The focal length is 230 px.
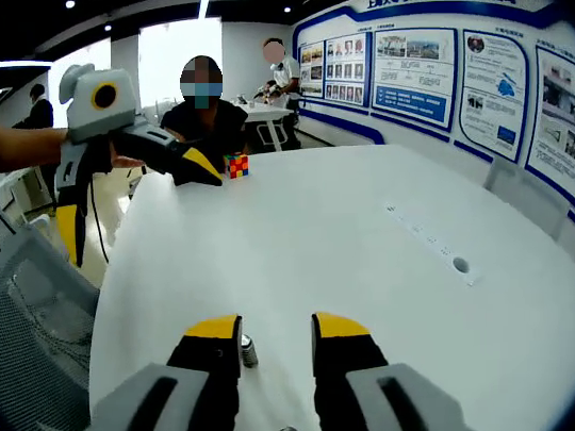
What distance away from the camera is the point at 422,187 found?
0.595m

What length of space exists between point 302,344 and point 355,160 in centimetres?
68.4

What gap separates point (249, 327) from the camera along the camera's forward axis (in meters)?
0.243

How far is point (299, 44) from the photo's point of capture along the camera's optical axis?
3538 millimetres

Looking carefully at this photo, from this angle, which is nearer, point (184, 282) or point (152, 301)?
point (152, 301)

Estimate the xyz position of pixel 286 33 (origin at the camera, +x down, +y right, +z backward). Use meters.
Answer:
(-3.852, 0.039, -3.616)

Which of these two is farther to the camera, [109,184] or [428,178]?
[109,184]

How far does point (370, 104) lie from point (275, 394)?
10.060 feet

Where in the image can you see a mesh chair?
(17, 330)

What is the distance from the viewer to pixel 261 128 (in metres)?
2.267

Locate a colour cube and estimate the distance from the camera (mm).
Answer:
(236, 164), 596 mm

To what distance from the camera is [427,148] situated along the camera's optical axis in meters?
1.941

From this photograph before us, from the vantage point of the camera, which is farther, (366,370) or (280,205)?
(280,205)

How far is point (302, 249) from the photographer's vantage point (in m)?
0.365

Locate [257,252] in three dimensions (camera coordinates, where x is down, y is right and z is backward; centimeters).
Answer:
(6.0, -4.9, -35.7)

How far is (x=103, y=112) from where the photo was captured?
0.141 metres

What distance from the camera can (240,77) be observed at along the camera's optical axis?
381.2cm

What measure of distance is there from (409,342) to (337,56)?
3679mm

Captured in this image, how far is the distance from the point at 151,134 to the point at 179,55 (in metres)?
4.593
